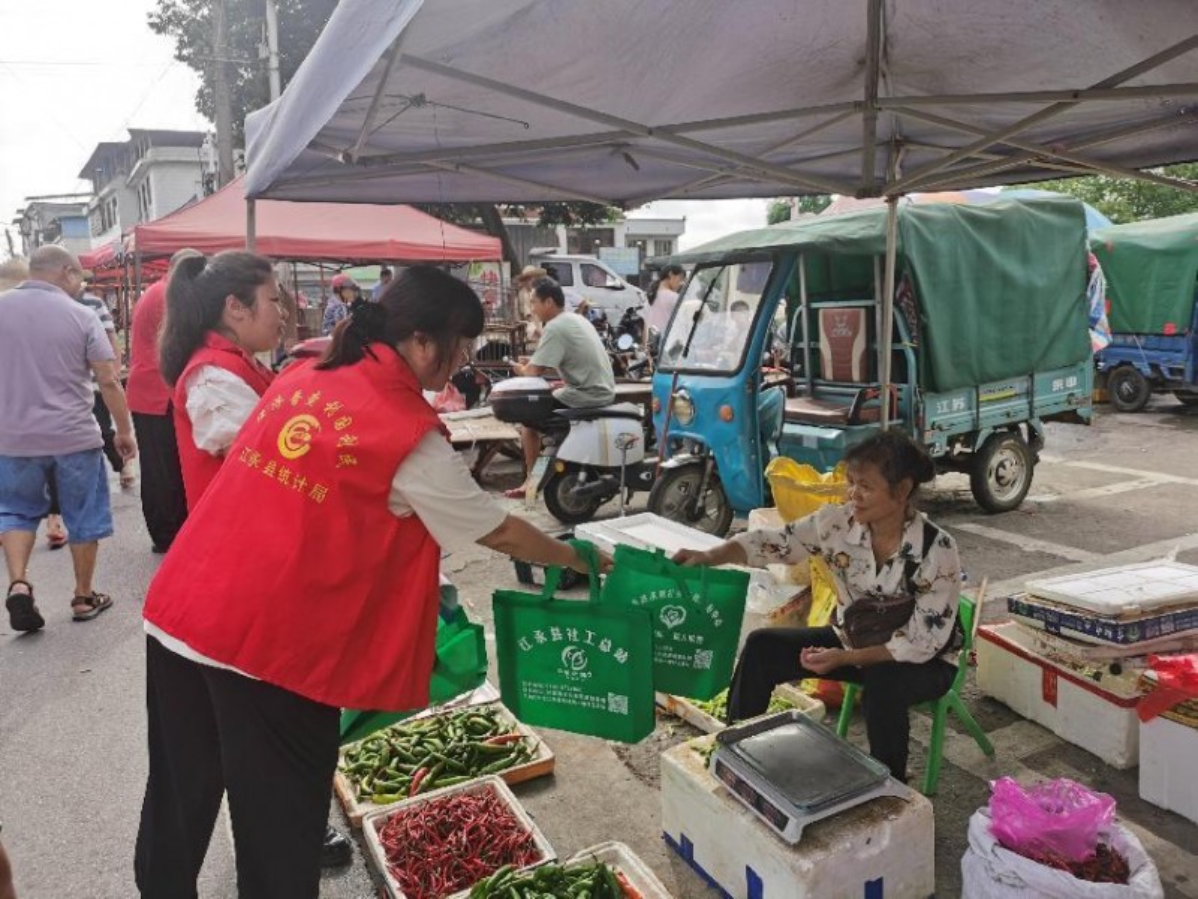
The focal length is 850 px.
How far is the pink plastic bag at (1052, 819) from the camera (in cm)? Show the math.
Edges: (988, 805), (1116, 819)
Real size ≈ 34.7 cm
Size in the image = √((1116 - 988)² + (819 - 805)²) = 129 px
Depth = focal length × real size / size in the image = 850 × 34.7 / 129 = 228.6 cm
